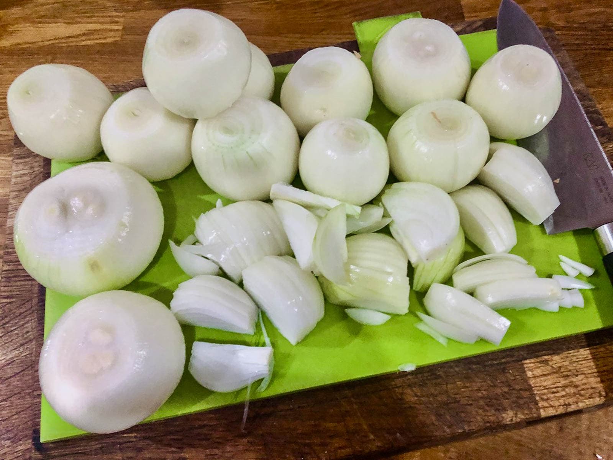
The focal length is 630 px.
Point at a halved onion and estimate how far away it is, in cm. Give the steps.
Location: (88, 229)
Endpoints: (17, 254), (159, 203)
Apparent span = √((159 − 17)² + (254 − 203)²) = 151 px
Real span ≈ 9.3 cm
Distance from the camera = focal length × real span ÷ apparent span = 630 × 9.3 ÷ 151 = 38.8 cm
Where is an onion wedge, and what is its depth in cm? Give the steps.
Location: (228, 365)
Endpoints: (187, 367), (269, 364)
Apparent span = √((269 − 187)² + (367 − 364)²) = 82 px
Real span ≈ 5.0 cm
Distance from the camera = focal length × real span ÷ apparent span = 630 × 5.0 ÷ 82 = 38.4 cm
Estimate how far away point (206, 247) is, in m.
0.41
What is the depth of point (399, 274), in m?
0.39
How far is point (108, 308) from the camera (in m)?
0.37
